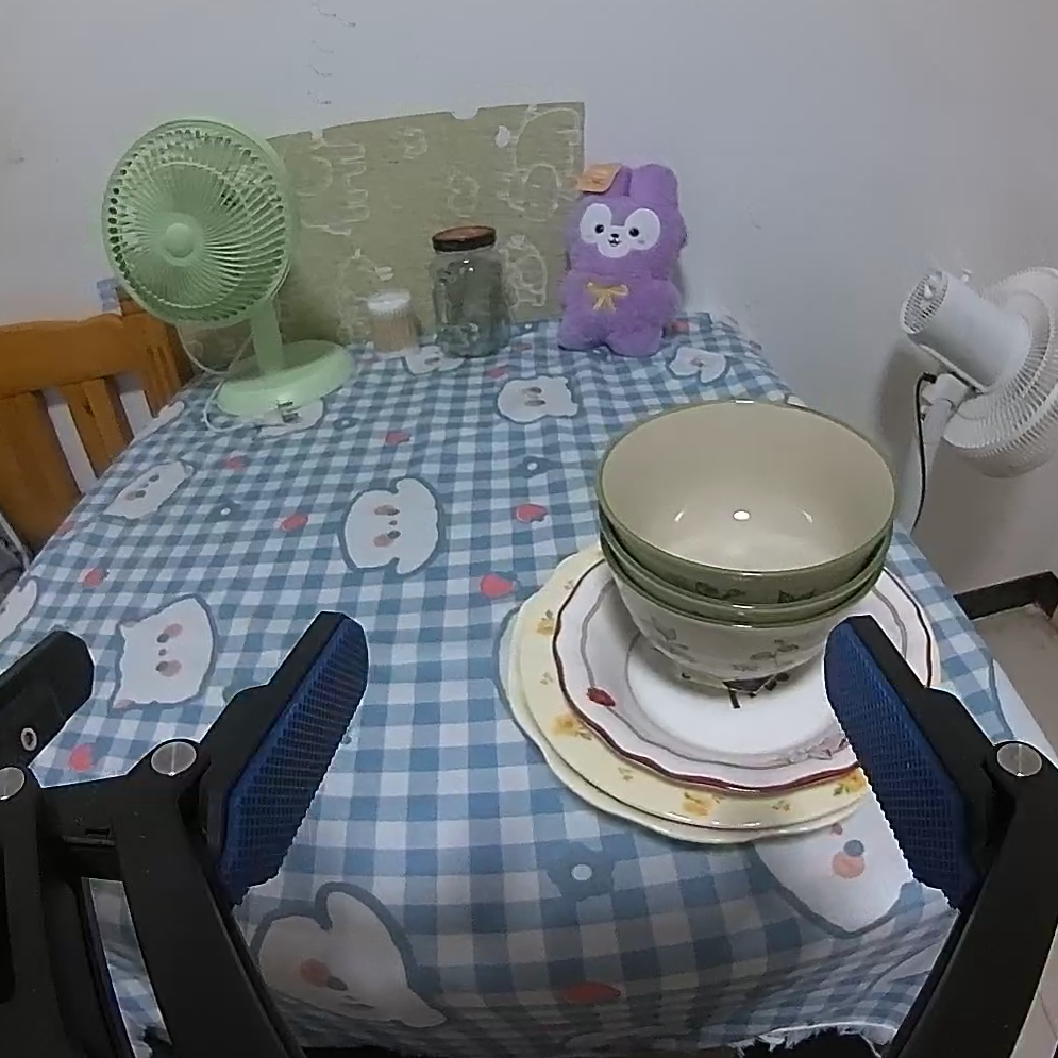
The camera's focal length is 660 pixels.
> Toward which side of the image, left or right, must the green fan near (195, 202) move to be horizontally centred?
right
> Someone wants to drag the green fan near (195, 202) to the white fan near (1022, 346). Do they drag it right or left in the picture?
right
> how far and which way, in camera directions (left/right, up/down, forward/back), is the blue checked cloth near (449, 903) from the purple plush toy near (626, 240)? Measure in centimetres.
left: 9.6, down: 41.3 and back: 46.4
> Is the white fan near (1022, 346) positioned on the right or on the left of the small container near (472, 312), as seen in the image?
right
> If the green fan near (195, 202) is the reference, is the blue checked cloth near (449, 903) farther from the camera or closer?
closer
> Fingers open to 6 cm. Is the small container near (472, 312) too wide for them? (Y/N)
Y
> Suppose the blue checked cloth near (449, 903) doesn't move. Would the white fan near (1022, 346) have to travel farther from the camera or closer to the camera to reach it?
closer
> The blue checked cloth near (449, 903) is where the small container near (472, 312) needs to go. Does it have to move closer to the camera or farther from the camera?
closer
